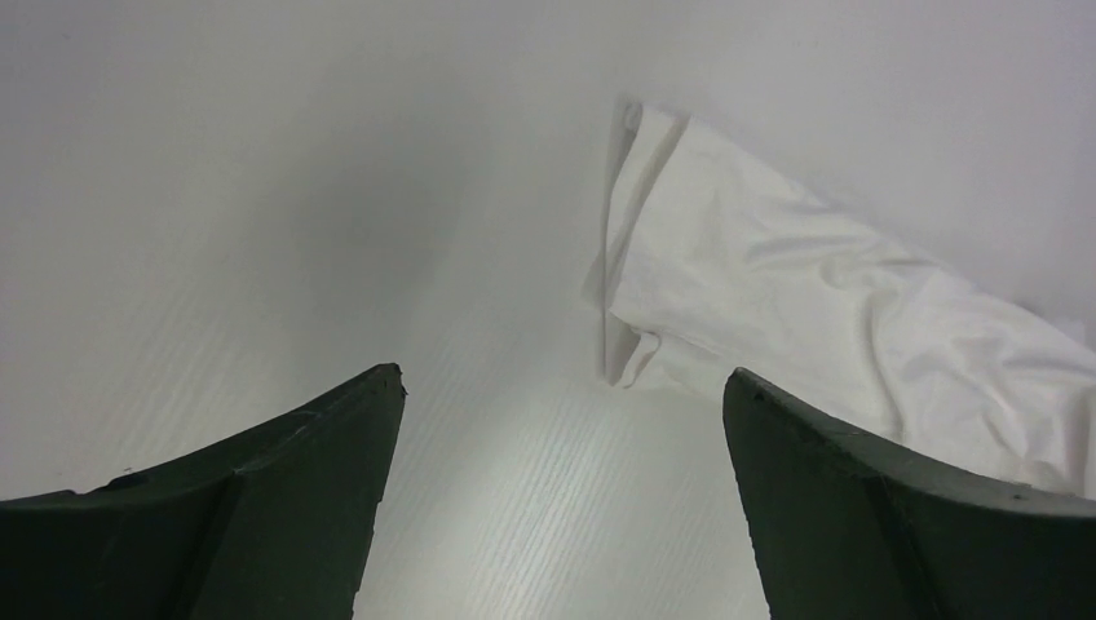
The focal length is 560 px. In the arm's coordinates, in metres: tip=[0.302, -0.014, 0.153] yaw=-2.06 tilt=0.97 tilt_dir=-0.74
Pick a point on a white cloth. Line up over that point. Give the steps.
White cloth: pixel (755, 283)
Going straight down, the gripper lands at: (465, 363)
Gap right in the picture ≈ 0.167 m
Gap up in the picture ≈ 0.046 m
Picture right, in the arm's axes = (cos(yaw), sin(yaw)) = (cos(-2.06), sin(-2.06)) = (-0.470, -0.883)
Picture up, in the arm's axes = (-sin(yaw), cos(yaw)) = (0.883, -0.470)
Move = gap right × picture right + gap up × picture up = 0.167 × (-0.470, -0.883) + 0.046 × (0.883, -0.470) = (-0.038, -0.169) m
New position = tip + move = (0.302, -0.014) + (-0.038, -0.169) = (0.264, -0.183) m
Distance to move = √((-0.038)² + (-0.169)²) = 0.173 m
Lined up before the move (within 0.02 m)? 0.173 ≥ 0.02, so no
